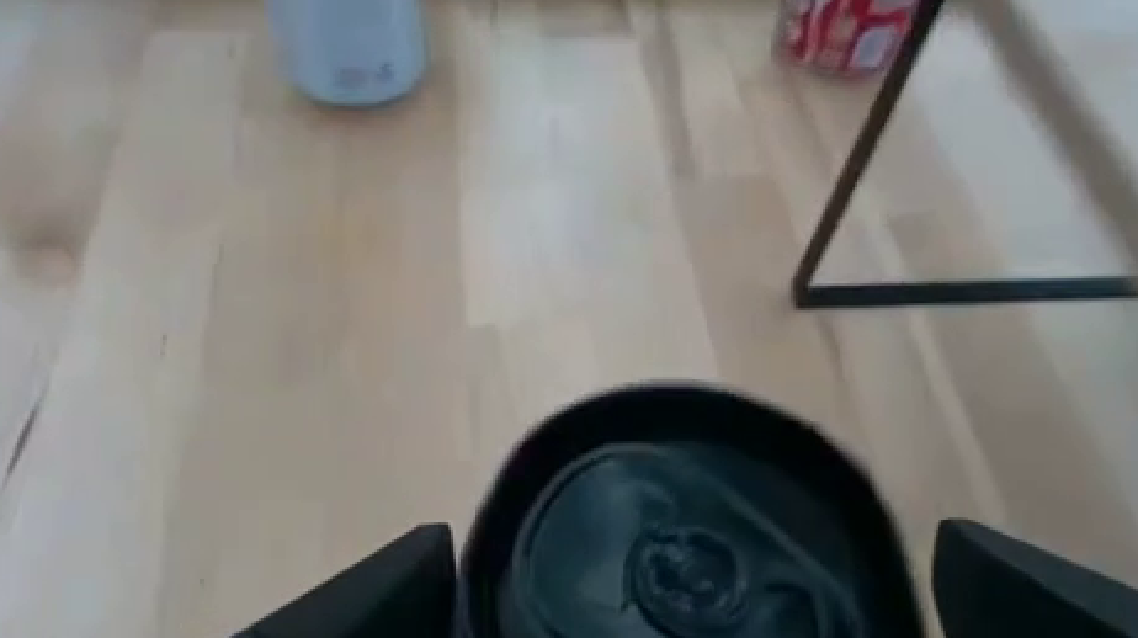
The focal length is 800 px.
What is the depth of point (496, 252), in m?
0.327
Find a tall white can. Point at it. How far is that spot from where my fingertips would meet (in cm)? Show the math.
Where the fingertips would meet: at (689, 569), depth ≈ 10.9 cm
Tall white can: at (348, 28), depth ≈ 32.6 cm
Ahead = object depth − fingertip depth = 32.6 − 10.9 = 21.7 cm
Right of the fingertips ≈ -11.8 cm
Down from the fingertips ≈ -18.4 cm
Straight-line distance = √(ahead² + right² + down²) = √(21.7² + (-11.8)² + (-18.4)²) = 30.8 cm
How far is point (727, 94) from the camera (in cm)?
39.9
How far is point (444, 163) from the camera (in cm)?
35.1
